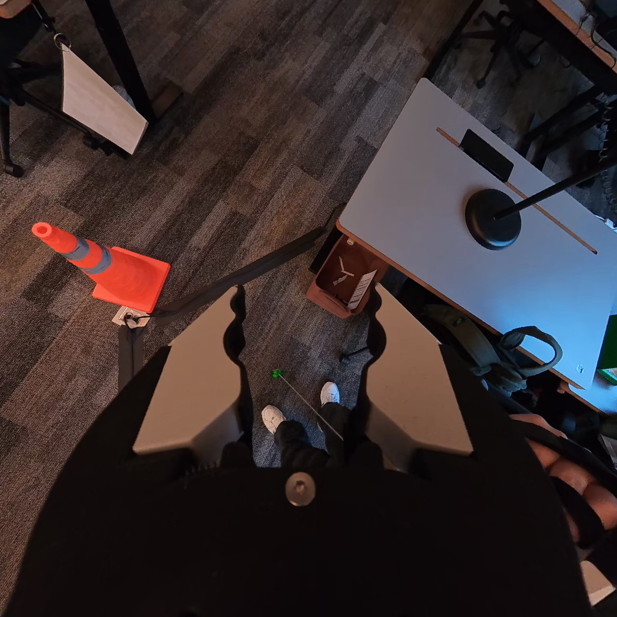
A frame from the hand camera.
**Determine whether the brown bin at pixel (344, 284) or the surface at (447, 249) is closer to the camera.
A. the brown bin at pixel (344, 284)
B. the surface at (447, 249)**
B

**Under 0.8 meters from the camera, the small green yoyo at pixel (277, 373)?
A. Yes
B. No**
B

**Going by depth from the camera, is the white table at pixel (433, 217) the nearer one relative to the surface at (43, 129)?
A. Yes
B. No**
A

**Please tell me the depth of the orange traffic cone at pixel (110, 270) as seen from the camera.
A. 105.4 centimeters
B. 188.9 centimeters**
A

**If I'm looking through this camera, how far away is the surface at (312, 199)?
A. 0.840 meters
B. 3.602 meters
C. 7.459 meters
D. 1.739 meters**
D

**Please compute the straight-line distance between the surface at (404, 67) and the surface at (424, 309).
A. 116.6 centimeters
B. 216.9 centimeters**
B

